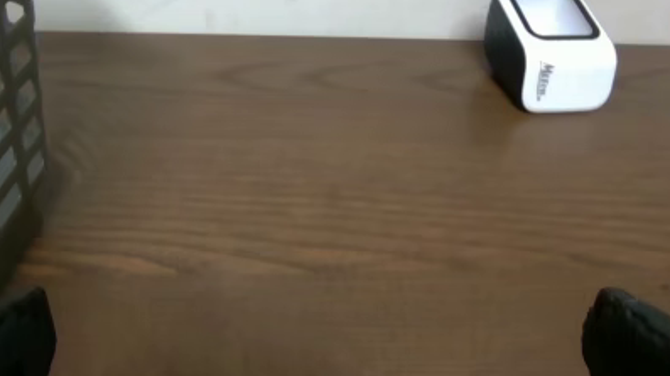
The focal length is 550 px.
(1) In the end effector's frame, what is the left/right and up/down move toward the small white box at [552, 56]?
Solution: Go 19.8 centimeters right and 7.9 centimeters down.
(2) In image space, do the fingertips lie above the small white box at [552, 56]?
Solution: No.
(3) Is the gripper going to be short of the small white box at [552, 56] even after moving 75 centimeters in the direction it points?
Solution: no
